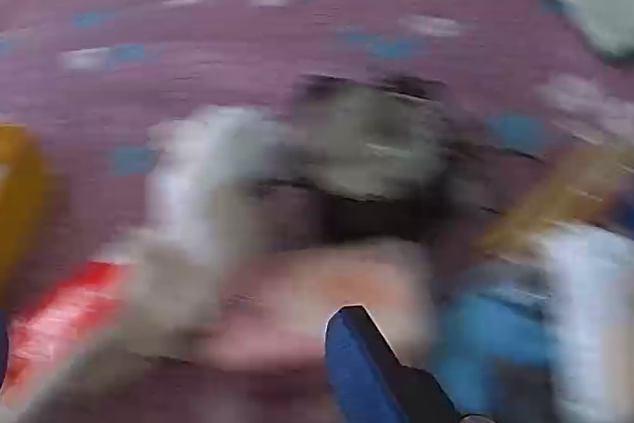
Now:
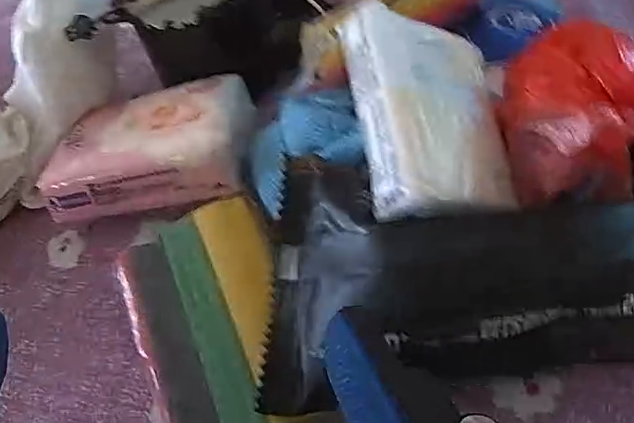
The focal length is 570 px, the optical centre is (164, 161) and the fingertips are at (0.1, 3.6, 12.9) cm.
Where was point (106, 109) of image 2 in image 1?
[267, 263]
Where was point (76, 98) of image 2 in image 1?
[241, 254]
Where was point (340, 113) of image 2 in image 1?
[528, 316]
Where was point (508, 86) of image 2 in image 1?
out of view
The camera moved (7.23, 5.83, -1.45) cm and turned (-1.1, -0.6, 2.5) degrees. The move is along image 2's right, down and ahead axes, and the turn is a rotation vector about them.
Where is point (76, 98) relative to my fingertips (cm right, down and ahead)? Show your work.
Same point in image 1: (241, 254)
Lens distortion: small
Without the rotation = (241, 254) rotated by (1.1, 0.6, -2.5) degrees = (251, 239)
Disparity in x = 251 − 76 = 175 px
Pixels from centre = 251 − 164 = 87 px
Depth = (focal length × move right − pixels from centre × move ahead) / disparity = (570 × 7.23 − 87 × (-1.45)) / 175 = (4121.1 − (-126.15)) / 175 = 4247.25 / 175 = 24.3 cm
Right of the camera = (x − centre x) × depth / focal length = (76 − 164) × 24.3 / 570 = -3.8 cm
Down from the camera = (y − centre y) × depth / focal length = (98 − 161) × 24.3 / 570 = -2.7 cm
Offset = (right, down, depth) − fingertips = (-3.8, -2.7, 24.3) − (0.1, 3.6, 12.9) = (-3.9, -6.3, 11.4) cm
Between the fingers? no
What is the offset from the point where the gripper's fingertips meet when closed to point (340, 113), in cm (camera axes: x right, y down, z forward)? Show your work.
Same point in image 1: (528, 316)
Lens distortion: too large to triangulate
Depth by eye ≈ 16.8 cm
Right of the camera ≈ 5.4 cm
Down from the camera ≈ -1.5 cm
Offset = (right, down, depth) − fingertips = (5.4, -1.5, 16.8) − (0.1, 3.6, 12.9) = (5.3, -5.1, 3.9) cm
Between the fingers? no
